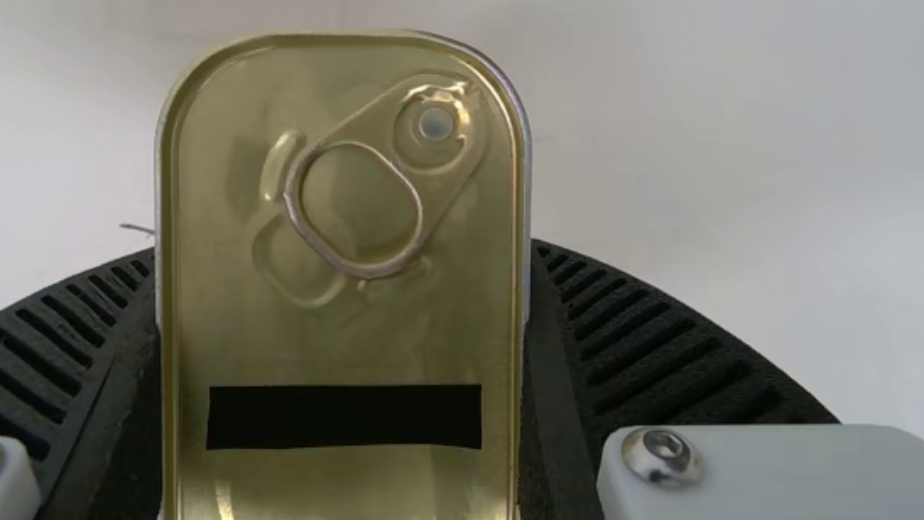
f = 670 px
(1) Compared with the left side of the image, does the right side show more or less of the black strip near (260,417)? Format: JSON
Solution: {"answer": "less"}
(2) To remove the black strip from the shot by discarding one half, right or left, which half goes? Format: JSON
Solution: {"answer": "left"}
